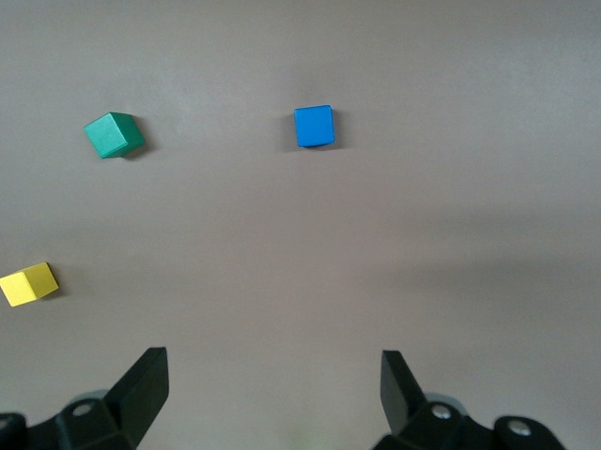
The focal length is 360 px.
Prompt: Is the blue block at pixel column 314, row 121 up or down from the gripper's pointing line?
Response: up

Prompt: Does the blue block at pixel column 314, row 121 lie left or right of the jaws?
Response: right

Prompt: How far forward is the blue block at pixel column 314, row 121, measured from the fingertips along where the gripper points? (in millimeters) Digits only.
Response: 337

